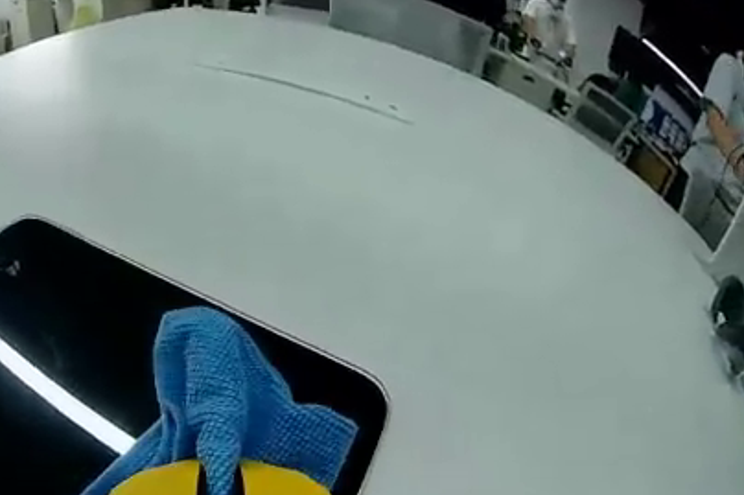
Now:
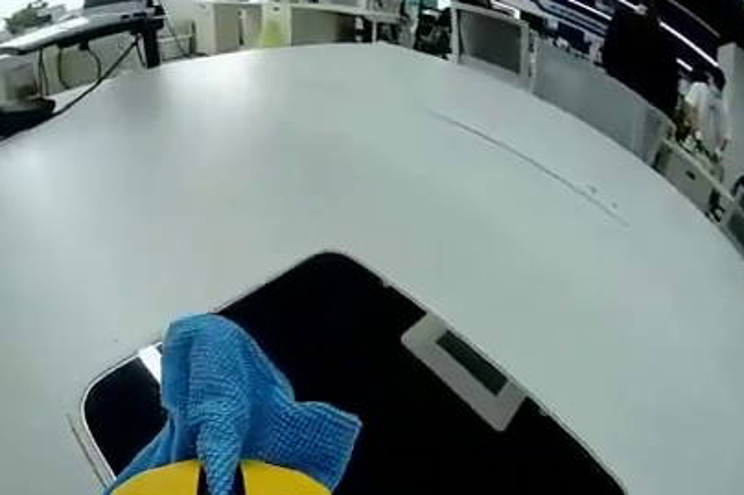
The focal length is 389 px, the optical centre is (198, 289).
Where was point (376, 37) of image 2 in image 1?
[188, 2]
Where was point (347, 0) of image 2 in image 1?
out of view
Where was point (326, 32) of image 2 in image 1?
[138, 6]
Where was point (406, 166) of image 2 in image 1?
[134, 120]
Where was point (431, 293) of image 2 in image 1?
[119, 228]
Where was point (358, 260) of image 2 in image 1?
[50, 218]
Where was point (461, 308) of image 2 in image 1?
[149, 234]
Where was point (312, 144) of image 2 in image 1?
[47, 124]
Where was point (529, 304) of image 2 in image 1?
[239, 213]
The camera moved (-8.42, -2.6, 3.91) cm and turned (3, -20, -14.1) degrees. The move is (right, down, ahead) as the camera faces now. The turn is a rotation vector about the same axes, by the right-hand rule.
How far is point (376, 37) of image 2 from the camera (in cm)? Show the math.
Match in image 1: (188, 2)
Lens distortion: too large to triangulate
Estimated depth ≈ 295.6 cm
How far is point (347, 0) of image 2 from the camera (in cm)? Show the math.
Match in image 1: out of view, so can't triangulate
Estimated depth ≈ 402.6 cm
